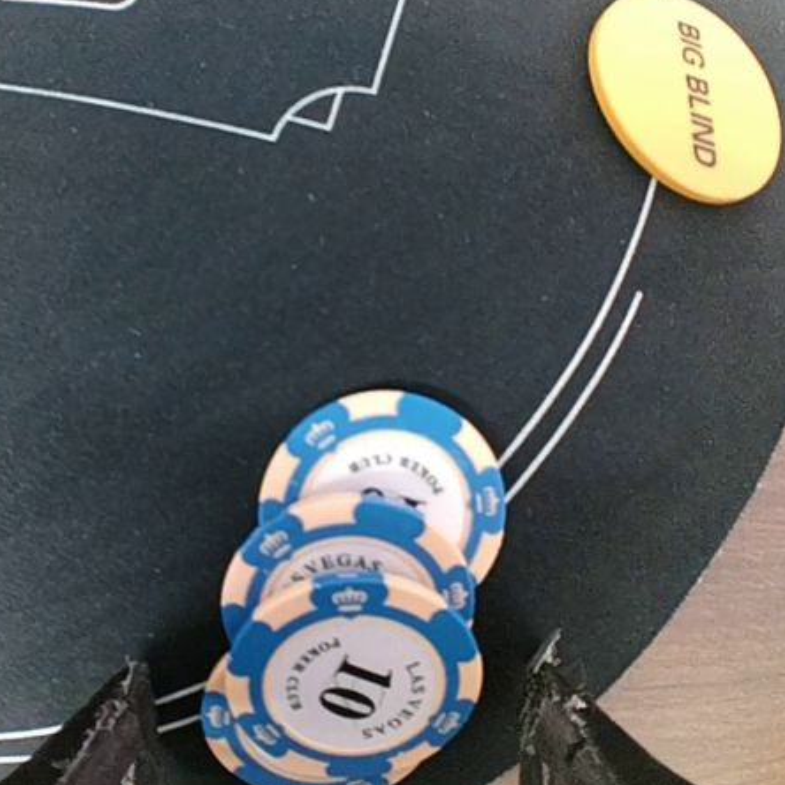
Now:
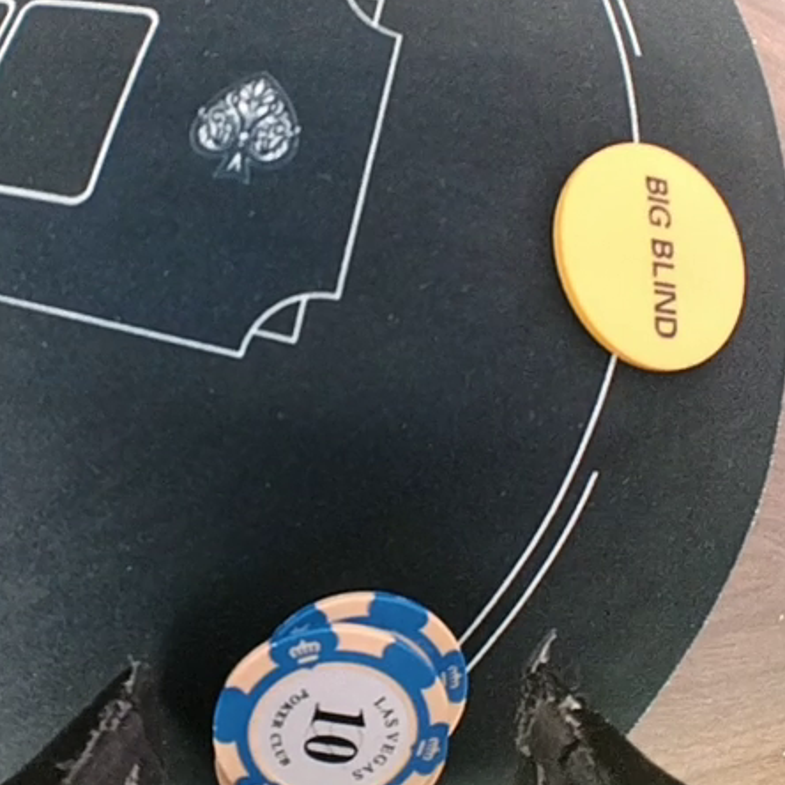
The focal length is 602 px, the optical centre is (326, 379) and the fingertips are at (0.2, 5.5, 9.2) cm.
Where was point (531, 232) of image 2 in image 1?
[566, 55]
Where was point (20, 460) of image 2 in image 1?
[36, 243]
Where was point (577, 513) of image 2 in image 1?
[622, 333]
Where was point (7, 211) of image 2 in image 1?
[50, 18]
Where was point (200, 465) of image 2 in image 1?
[224, 243]
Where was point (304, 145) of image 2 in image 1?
out of view
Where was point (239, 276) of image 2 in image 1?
[276, 69]
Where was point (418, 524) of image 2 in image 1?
[454, 320]
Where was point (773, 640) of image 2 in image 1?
out of view
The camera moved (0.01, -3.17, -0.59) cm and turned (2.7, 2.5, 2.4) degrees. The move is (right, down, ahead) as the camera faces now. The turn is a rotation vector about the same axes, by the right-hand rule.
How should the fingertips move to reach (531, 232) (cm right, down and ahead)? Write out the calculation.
Match in image 1: (566, 55)
Lens distortion: too large to triangulate
Estimated depth ≈ 11.0 cm
Right of the camera ≈ 4.0 cm
Down from the camera ≈ -2.9 cm
From the fingertips = (right, down, depth) - fingertips = (4.0, -2.9, 11.0) - (0.2, 5.5, 9.2) = (3.8, -8.4, 1.8) cm
Is that point where the fingertips would close? no
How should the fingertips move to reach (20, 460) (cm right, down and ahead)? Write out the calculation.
Match in image 1: (36, 243)
Lens distortion: too large to triangulate
Estimated depth ≈ 9.8 cm
Right of the camera ≈ -5.5 cm
Down from the camera ≈ 1.5 cm
From the fingertips = (right, down, depth) - fingertips = (-5.5, 1.5, 9.8) - (0.2, 5.5, 9.2) = (-5.7, -4.0, 0.6) cm
Is that point where the fingertips would close? no
